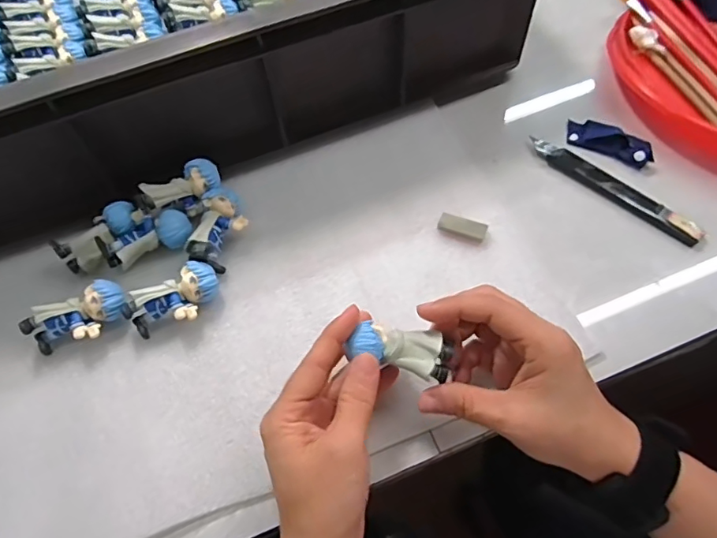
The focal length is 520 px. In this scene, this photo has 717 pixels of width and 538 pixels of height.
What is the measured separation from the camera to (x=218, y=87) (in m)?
0.37

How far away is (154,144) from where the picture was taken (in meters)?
0.38

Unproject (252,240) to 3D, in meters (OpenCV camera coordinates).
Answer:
(-0.080, -0.022, 0.393)

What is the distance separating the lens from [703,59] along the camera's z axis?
0.45m

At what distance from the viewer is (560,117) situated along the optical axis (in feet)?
1.46

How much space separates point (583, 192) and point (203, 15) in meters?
0.34

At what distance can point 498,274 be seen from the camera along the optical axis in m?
0.37

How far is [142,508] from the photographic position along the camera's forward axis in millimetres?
304

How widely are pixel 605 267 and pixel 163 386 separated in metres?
0.32

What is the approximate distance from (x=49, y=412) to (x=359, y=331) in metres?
0.21

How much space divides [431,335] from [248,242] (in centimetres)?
16.6

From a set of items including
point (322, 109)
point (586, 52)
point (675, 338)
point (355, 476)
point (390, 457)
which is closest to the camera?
point (355, 476)

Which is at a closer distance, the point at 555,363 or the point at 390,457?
the point at 555,363

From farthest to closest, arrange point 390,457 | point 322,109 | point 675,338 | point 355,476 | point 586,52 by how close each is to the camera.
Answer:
1. point 586,52
2. point 322,109
3. point 675,338
4. point 390,457
5. point 355,476

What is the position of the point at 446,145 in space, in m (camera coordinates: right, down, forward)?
(0.073, -0.102, 0.431)

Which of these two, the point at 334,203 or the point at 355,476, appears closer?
the point at 355,476

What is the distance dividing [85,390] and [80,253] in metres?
0.10

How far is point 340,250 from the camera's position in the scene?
38.8 centimetres

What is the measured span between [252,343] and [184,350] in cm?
4.7

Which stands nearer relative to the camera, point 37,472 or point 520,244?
point 37,472

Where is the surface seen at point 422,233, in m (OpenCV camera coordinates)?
(0.047, -0.026, 0.390)

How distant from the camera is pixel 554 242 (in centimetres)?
38.7

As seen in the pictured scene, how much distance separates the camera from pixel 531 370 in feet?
0.93
